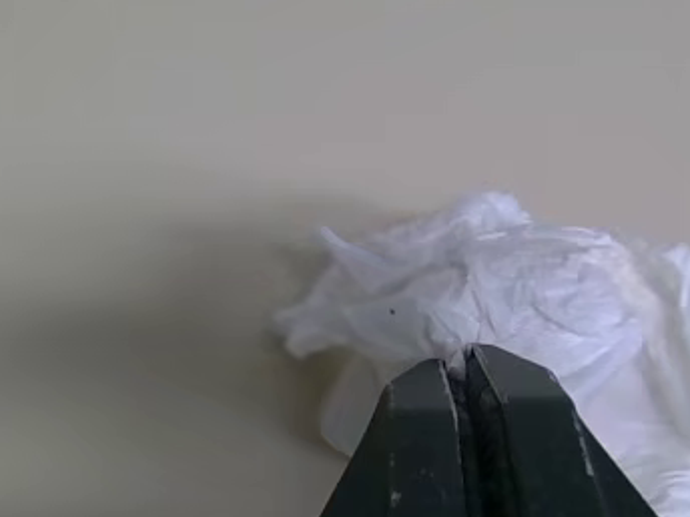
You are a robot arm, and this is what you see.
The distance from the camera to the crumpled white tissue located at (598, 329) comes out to 113 millimeters.
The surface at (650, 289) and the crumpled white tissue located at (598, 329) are 16 millimeters apart.
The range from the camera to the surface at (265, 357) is 148 millimeters.
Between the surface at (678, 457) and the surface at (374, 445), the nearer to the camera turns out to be the surface at (374, 445).
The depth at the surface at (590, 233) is 122 millimeters.
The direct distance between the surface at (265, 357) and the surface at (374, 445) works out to 78 millimeters.
